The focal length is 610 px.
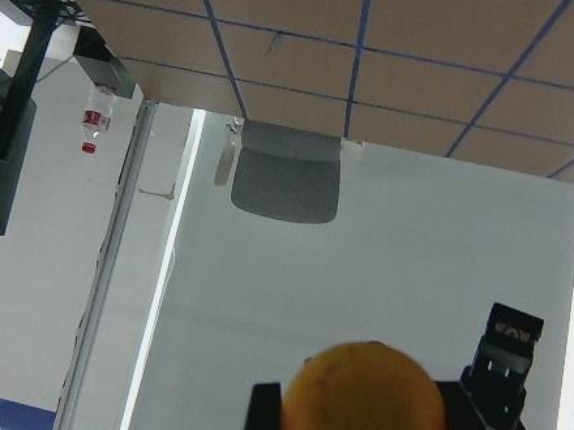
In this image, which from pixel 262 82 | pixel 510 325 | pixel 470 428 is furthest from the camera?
pixel 262 82

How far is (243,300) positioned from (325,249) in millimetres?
390

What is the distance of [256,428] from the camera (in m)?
0.13

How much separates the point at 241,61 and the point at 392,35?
12.67 inches

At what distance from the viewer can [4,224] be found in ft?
4.48

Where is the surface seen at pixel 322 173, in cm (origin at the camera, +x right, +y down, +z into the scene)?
(14.2, -16.3, 239.0)

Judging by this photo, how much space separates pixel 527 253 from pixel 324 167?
88.6 cm

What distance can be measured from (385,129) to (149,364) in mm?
1596

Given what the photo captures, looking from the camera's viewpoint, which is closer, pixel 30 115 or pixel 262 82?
pixel 262 82

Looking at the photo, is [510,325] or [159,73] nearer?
[510,325]

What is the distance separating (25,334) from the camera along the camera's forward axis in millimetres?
2500

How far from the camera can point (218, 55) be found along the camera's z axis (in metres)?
1.11

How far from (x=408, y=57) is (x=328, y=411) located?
2.904 feet

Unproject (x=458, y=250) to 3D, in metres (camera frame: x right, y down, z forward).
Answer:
(0.690, 0.144, 2.420)

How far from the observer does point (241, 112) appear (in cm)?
139.7

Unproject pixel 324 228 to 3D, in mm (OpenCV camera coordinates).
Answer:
(152, 56, 2472)

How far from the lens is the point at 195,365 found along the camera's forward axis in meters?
2.45

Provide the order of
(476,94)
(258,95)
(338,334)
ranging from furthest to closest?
(338,334)
(258,95)
(476,94)

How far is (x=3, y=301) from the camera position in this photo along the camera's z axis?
8.270ft

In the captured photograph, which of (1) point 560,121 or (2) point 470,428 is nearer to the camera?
(2) point 470,428

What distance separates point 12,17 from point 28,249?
150.2 cm

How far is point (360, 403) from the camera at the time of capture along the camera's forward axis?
0.14 m

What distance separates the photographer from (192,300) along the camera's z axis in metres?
2.48
